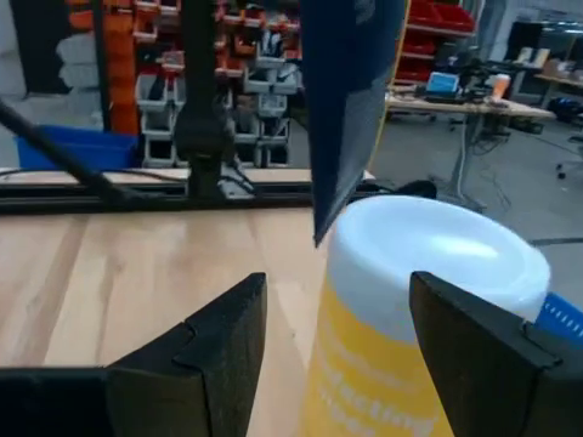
jaw tips to the tall yellow wipes canister located at [403, 234] forward along the approach axis: 8.6 centimeters
the tall yellow wipes canister located at [403, 234] side-to-side offset from the fingertips: Right 4.1 centimeters
